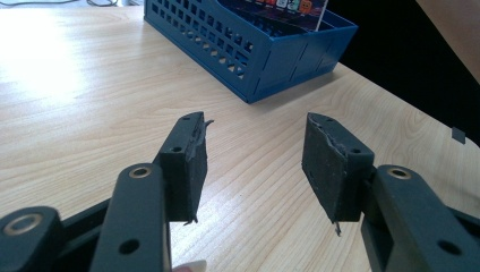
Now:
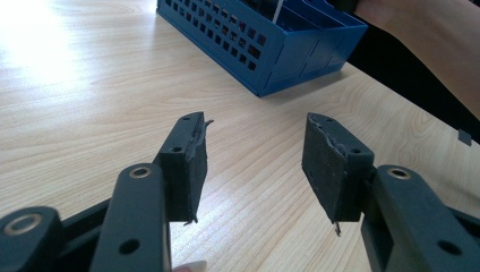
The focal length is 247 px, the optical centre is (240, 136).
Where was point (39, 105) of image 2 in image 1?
[20, 124]
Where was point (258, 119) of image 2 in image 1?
[248, 127]
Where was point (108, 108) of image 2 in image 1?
[92, 122]
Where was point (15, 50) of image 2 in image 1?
out of view
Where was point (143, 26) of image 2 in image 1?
[130, 35]
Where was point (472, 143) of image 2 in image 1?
[466, 141]
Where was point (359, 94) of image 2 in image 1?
[351, 95]
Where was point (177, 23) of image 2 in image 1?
[164, 30]
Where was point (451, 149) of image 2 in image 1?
[445, 148]
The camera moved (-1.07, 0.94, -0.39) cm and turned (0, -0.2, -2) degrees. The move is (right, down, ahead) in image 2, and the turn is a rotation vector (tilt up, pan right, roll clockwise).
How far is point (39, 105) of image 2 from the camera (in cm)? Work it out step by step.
In image 1: (20, 124)
Lens distortion: small
Without the rotation = (20, 124) rotated by (0, 0.2, 2) degrees = (22, 116)
Shift in x = 22 − 39 = -17 px
Pixels from centre = 22 − 240 = -218 px
Depth = (focal length × move right − pixels from centre × move ahead) ÷ shift = (247 × (-1.07) − (-218) × (-0.39)) ÷ (-17) = (-264.29 − 85.02) ÷ (-17) = -349.31 ÷ (-17) = 20.5 cm
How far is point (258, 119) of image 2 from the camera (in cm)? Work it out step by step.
In image 1: (248, 127)
Lens distortion: small
Without the rotation = (248, 127) rotated by (0, 0.2, 2) degrees = (249, 127)
Shift in x = 249 − 258 = -9 px, too small to triangulate
Depth by eye ≈ 29.1 cm
